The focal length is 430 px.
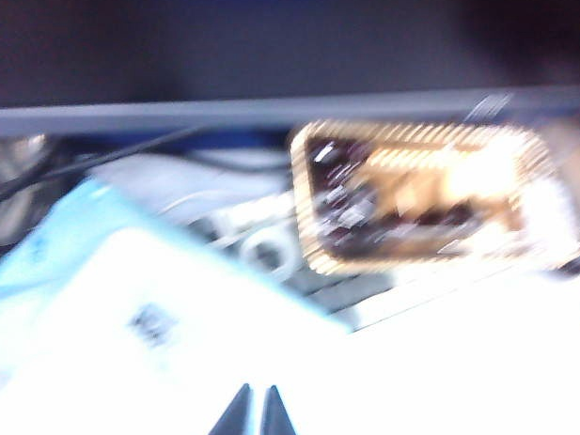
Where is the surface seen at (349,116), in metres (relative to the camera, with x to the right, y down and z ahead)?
(0.035, -0.059, 0.249)

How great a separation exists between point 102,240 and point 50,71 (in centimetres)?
9.6

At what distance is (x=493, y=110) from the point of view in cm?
27.6

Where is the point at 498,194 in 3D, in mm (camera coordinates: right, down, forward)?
(184, -20, 373)

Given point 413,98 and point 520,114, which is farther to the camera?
point 520,114

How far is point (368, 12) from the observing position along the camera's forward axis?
0.20 m

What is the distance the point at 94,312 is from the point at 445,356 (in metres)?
0.27

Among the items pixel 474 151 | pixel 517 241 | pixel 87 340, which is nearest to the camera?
pixel 87 340

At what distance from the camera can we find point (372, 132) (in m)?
0.37

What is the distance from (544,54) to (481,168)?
6.09 inches

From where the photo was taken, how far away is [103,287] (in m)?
0.24

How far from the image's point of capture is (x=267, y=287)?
0.27m

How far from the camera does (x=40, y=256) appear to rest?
0.25 m

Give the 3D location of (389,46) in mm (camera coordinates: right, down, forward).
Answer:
(50, -87, 216)

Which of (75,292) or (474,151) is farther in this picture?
(474,151)

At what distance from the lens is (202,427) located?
0.747 ft

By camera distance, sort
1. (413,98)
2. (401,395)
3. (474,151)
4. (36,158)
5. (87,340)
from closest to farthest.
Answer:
1. (87,340)
2. (413,98)
3. (36,158)
4. (401,395)
5. (474,151)

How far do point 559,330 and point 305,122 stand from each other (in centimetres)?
31.5

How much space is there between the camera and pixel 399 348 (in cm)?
34.8

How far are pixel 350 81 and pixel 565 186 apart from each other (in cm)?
36.9

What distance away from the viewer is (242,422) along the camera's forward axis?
0.271ft

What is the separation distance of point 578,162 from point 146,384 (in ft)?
1.69

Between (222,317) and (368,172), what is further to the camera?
(368,172)
